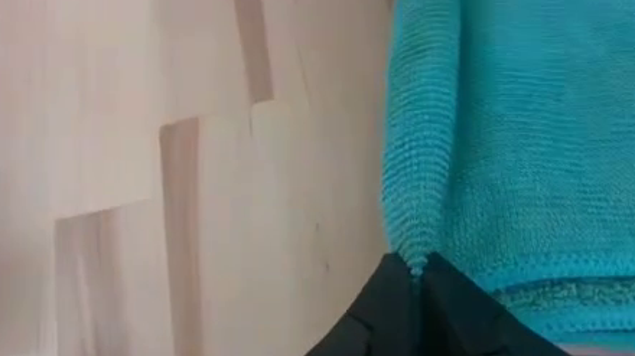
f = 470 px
Estimate the distance from the camera to the point at (214, 160).

0.166 meters

Quick one: depth of the point at (563, 0)?

0.139 meters

How far into the scene is the point at (580, 16), counting from the camera?

0.137 meters

Work out how far the point at (563, 0) is from the point at (335, 228).

0.100 meters

Distance of the point at (172, 130) from the lens?

0.174 meters

Please tell me the depth of the point at (335, 228) as seen from the camera.

0.149 meters

Please report the distance between the lens and the point at (361, 84).

0.157 meters

